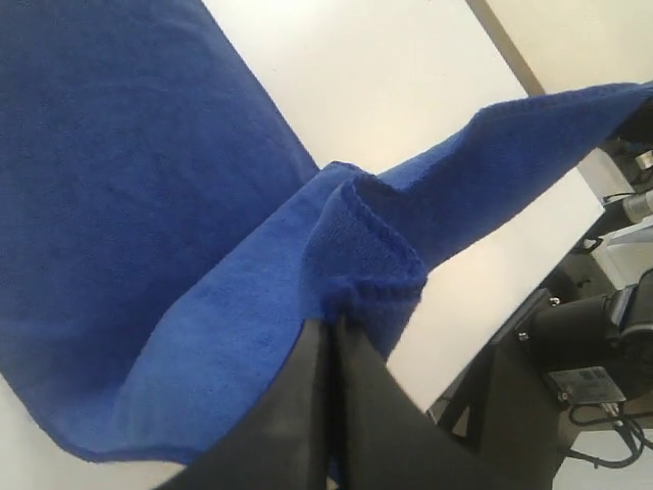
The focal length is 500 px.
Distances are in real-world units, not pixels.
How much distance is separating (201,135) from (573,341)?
0.387 meters

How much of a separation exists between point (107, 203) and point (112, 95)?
0.298 feet

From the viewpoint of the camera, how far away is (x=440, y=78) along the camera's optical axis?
0.665 m

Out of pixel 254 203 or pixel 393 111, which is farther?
pixel 393 111

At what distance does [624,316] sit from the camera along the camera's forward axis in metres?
0.440

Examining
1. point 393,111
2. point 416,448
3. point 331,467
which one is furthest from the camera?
point 393,111

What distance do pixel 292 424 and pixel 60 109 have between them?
367mm

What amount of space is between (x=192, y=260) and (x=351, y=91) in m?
0.293

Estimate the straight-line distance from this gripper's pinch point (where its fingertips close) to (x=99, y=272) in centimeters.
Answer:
26.7

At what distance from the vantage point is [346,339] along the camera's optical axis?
0.335 feet

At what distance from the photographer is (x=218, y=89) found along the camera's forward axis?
1.440ft

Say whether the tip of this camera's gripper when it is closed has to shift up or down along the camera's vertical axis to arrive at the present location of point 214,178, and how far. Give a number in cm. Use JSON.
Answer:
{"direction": "up", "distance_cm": 6.8}

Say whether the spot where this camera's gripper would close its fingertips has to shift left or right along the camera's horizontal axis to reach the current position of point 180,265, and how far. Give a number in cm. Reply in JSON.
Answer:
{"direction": "left", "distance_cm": 10.7}

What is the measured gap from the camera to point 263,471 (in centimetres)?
6.2

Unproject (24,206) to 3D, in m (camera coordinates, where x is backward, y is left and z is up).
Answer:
(-0.335, 0.198, 0.010)

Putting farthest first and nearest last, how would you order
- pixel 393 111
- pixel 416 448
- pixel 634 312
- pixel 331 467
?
pixel 393 111 > pixel 634 312 > pixel 331 467 > pixel 416 448

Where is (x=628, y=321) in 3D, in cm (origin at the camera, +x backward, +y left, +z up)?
(-43.3, -25.9, -8.4)

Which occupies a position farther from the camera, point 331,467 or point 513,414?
point 513,414

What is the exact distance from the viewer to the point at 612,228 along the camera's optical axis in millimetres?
1429

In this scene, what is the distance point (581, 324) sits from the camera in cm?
47.3

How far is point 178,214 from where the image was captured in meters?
0.380

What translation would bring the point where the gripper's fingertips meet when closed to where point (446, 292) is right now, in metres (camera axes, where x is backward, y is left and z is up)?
(-0.396, -0.123, -0.040)

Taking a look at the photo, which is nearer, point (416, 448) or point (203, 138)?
point (416, 448)

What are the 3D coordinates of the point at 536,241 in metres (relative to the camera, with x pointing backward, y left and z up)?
(-0.626, -0.262, -0.024)

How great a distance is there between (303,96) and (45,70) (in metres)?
0.239

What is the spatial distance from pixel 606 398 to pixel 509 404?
8.8 centimetres

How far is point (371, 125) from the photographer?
0.562 metres
